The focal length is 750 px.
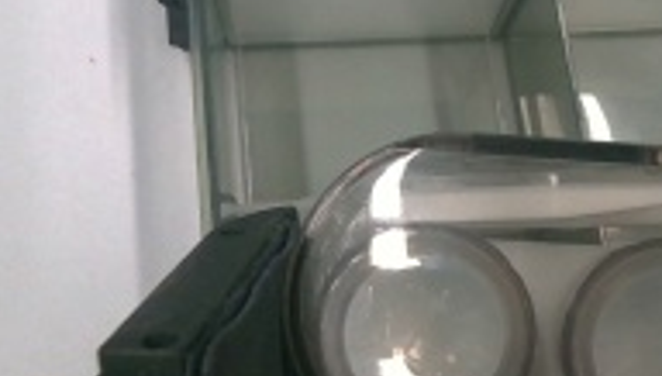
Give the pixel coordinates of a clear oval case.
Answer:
[549, 312]

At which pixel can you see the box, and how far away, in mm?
(353, 1), 156 mm

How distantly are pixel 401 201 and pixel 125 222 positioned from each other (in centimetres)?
9.3

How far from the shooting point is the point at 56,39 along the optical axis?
175mm

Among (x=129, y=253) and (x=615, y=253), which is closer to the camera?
(x=615, y=253)

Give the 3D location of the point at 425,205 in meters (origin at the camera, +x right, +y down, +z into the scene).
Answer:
(0.011, 0.002, 0.085)

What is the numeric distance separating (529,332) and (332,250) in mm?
24

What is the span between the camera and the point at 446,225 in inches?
3.29

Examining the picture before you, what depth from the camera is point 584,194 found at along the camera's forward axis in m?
0.08

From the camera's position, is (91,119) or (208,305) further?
(91,119)

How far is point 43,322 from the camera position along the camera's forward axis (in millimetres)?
159

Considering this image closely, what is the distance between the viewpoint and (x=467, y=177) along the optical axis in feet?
0.28

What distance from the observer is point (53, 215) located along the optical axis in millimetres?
165

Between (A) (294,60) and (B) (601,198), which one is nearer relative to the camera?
(B) (601,198)

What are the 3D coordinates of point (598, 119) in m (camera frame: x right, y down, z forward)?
(0.064, -0.017, 0.172)

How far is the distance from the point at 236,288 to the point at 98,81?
107mm

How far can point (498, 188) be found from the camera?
0.08 meters

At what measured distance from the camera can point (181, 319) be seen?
7.2cm

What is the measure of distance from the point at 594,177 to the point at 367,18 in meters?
0.09
